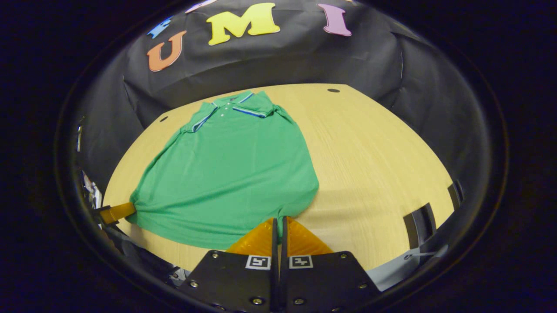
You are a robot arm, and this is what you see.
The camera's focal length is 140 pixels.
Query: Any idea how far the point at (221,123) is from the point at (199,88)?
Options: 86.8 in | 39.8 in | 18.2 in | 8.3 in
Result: 18.2 in
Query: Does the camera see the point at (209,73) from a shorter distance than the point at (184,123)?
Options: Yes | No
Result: No
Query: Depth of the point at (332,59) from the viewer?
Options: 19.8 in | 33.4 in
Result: 19.8 in
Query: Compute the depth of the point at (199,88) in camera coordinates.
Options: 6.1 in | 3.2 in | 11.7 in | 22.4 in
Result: 22.4 in
